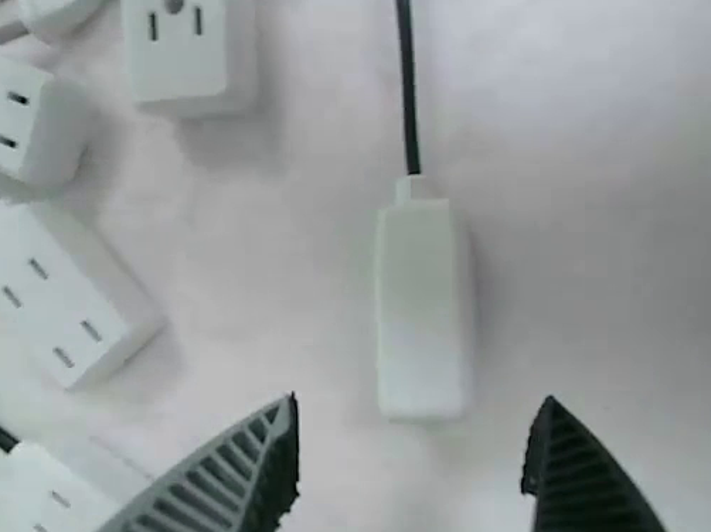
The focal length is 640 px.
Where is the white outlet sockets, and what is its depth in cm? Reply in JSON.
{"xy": [173, 33], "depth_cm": 16.0}
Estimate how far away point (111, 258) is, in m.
0.19
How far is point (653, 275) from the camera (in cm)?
15.2
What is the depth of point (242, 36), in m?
0.16
